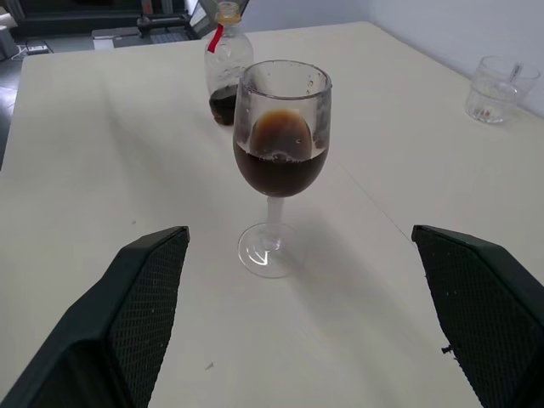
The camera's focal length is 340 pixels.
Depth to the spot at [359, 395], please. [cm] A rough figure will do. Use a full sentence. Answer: The spot at [359, 395] is at a depth of 24 cm.
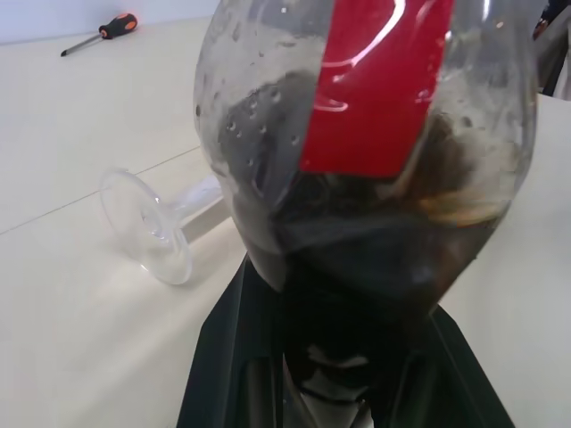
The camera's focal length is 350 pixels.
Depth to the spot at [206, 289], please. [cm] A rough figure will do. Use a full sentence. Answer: The spot at [206, 289] is at a depth of 20 cm.
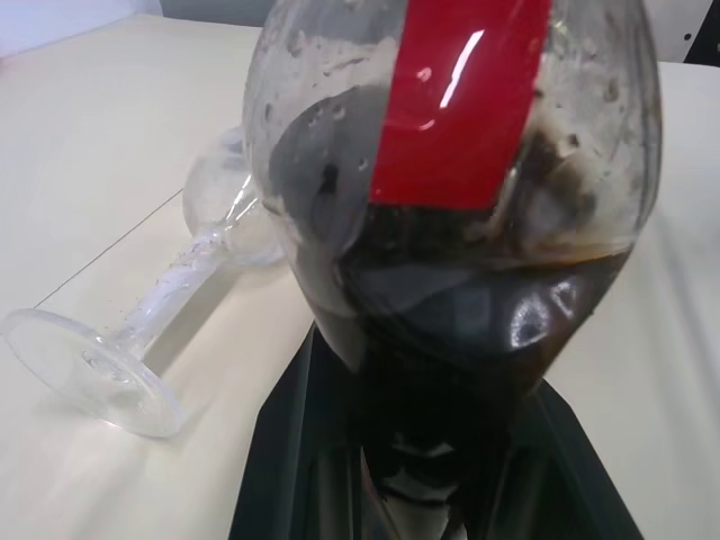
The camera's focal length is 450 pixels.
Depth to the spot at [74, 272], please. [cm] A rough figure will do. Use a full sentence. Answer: The spot at [74, 272] is at a depth of 25 cm.
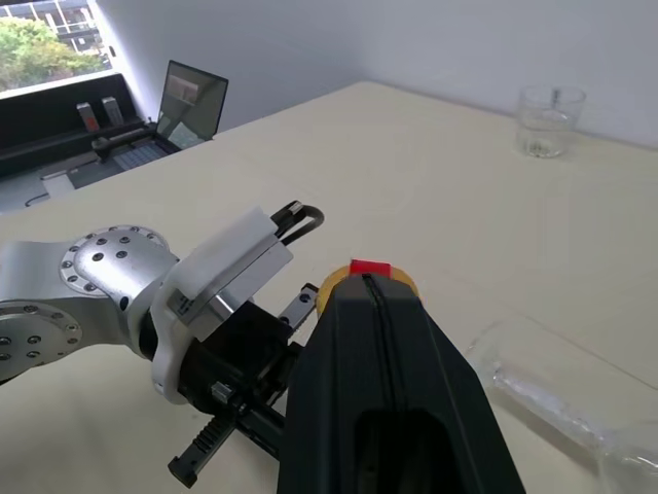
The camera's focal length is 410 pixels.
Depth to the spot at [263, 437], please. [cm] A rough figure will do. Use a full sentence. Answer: The spot at [263, 437] is at a depth of 18 cm.
